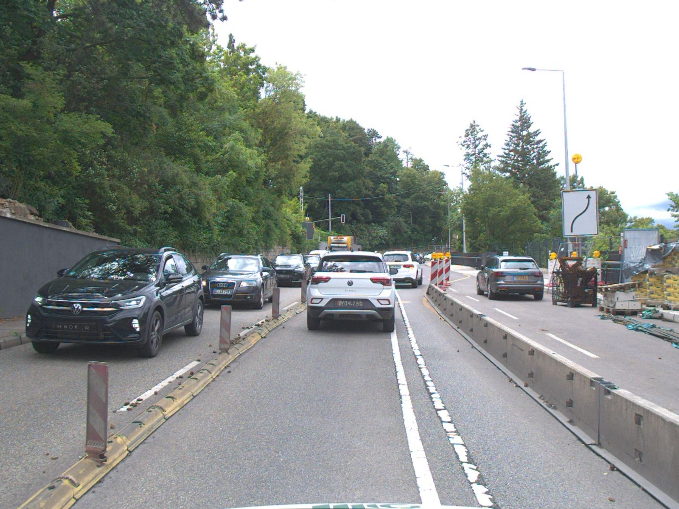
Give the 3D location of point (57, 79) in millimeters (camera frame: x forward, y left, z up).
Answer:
(16650, 6911, 4080)

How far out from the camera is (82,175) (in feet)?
69.8

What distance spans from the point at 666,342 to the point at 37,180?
1425 centimetres

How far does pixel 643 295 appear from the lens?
18651mm

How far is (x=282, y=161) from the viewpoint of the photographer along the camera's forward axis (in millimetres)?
47332

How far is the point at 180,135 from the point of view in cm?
2969

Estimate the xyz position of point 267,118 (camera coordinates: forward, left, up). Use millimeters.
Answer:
(46711, 4880, 8873)

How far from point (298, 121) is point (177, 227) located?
23545 millimetres

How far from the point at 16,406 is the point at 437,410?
13.5 ft

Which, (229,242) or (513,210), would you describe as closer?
(229,242)

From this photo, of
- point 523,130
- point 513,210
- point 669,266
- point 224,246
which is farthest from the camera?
point 523,130

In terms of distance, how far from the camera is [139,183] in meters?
24.0

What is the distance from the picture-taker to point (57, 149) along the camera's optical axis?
17.2m

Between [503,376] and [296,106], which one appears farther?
[296,106]

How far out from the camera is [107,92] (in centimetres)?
2422

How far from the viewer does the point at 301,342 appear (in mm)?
11937

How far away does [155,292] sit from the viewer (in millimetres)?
9879

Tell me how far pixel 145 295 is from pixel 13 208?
7127 mm

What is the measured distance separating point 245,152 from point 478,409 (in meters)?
29.5

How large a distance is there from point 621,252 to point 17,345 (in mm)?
15760

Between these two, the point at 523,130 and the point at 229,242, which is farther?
the point at 523,130

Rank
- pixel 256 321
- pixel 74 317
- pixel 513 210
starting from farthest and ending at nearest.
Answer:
pixel 513 210 → pixel 256 321 → pixel 74 317

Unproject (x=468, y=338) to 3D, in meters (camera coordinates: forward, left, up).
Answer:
(12.63, -2.37, -1.48)
